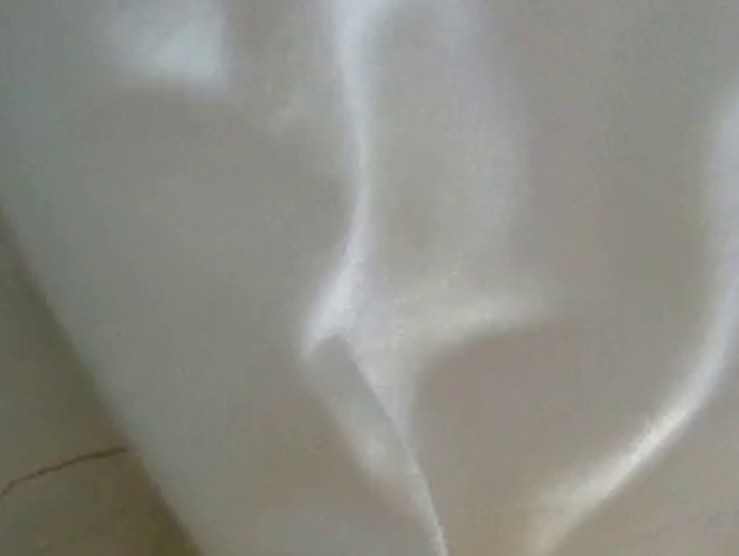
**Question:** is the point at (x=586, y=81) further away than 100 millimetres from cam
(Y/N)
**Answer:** N

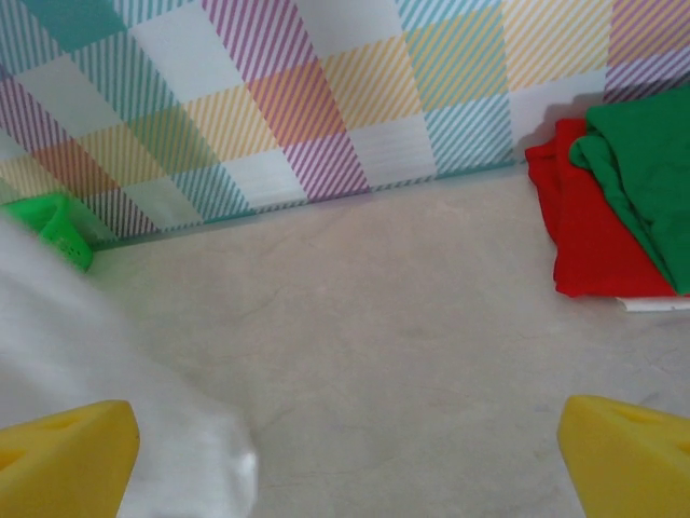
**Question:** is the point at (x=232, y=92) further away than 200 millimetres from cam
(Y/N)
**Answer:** Y

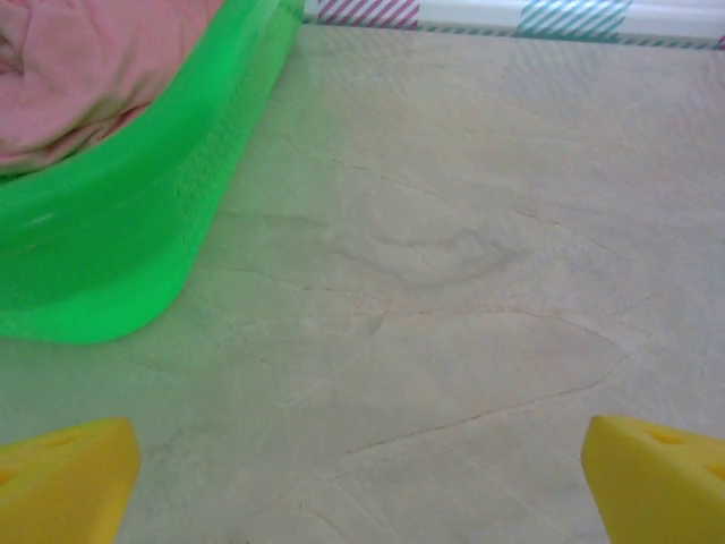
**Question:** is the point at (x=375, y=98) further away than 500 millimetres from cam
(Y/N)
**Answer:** N

